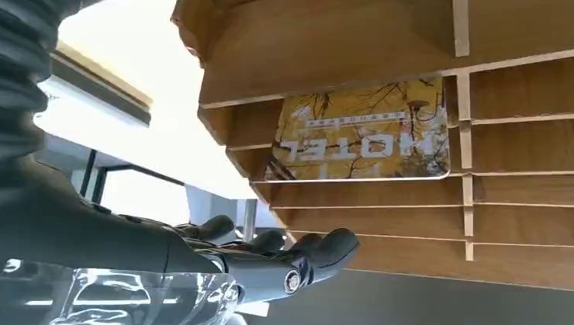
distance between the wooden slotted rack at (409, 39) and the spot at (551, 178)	8.7cm
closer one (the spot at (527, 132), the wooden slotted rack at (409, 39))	the wooden slotted rack at (409, 39)
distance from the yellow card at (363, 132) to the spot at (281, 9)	7.0cm
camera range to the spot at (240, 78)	13.2cm
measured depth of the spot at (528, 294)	27.9cm
